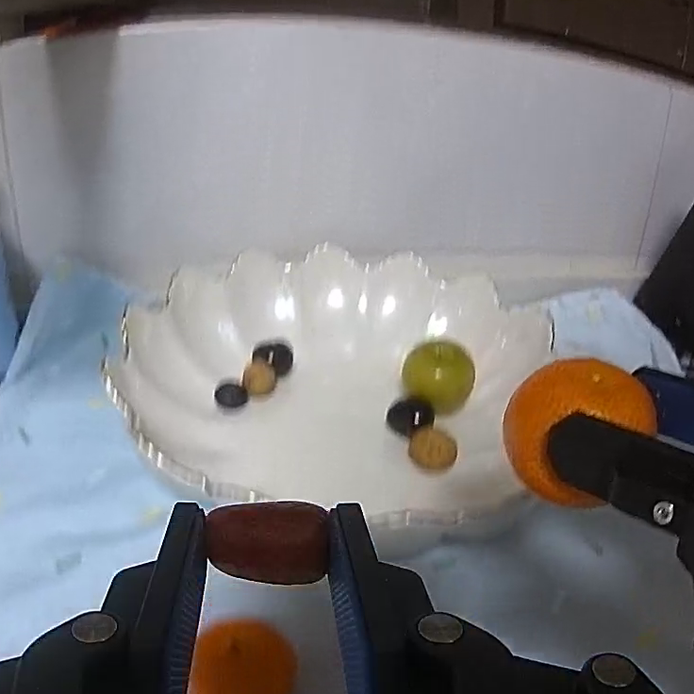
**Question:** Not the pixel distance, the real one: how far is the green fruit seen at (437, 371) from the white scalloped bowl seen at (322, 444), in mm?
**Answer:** 85

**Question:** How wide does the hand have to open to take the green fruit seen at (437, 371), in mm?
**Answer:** 47

